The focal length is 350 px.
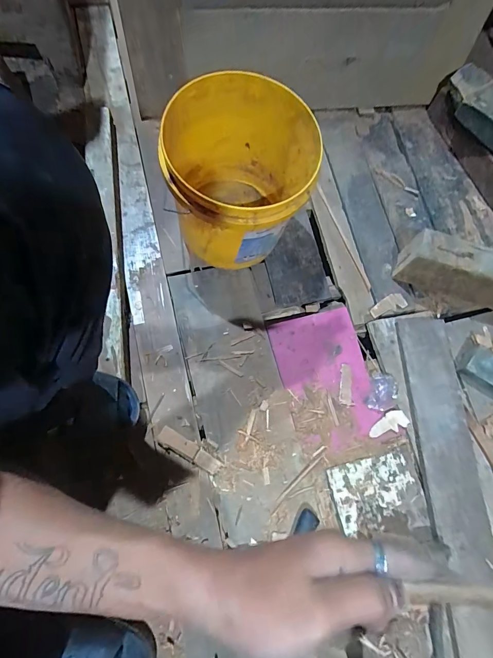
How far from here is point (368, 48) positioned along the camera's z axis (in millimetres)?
779

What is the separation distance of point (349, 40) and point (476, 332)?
0.691 m

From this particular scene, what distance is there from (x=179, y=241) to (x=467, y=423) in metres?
0.704

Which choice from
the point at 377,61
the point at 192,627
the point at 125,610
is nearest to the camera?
the point at 125,610

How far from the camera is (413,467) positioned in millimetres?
678

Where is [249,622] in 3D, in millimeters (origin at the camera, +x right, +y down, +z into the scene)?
(2, 165, 195)

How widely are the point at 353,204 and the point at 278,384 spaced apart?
47.0 cm

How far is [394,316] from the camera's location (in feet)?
2.465

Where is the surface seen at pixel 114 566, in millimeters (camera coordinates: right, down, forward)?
(-86, 154, 225)

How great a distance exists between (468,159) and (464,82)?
0.546ft

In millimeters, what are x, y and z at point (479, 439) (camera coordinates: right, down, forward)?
(469, 224, 699)

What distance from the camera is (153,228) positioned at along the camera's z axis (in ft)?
2.530

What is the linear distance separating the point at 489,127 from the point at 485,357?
20.49 inches

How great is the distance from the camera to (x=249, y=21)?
0.724m

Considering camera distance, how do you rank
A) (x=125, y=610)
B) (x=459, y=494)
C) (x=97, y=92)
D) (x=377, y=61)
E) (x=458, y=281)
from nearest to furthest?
(x=125, y=610) < (x=459, y=494) < (x=458, y=281) < (x=377, y=61) < (x=97, y=92)

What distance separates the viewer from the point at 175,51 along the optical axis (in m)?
0.788

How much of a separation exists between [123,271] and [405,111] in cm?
81.4

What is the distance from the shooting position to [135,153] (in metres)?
0.828

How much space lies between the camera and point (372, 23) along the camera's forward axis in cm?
73.4

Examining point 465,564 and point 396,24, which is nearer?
point 465,564

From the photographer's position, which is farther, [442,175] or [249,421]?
[442,175]

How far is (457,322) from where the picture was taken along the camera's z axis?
775mm

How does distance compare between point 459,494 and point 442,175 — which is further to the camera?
point 442,175
